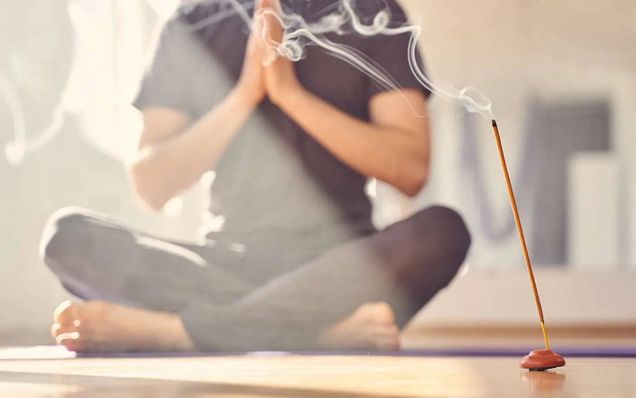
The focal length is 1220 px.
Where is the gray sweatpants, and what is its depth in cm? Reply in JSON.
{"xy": [258, 276], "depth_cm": 226.3}
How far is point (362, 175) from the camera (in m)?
2.35
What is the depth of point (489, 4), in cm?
261.1
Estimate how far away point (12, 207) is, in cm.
262.8
